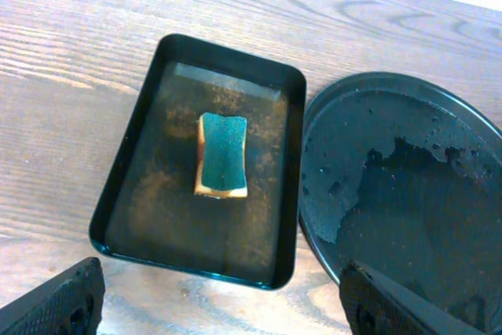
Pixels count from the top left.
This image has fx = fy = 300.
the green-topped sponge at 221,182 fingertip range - 21 cm
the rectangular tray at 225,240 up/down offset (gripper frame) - 13 cm down
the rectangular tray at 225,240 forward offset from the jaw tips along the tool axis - 18 cm
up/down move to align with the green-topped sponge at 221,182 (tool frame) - 8 cm down
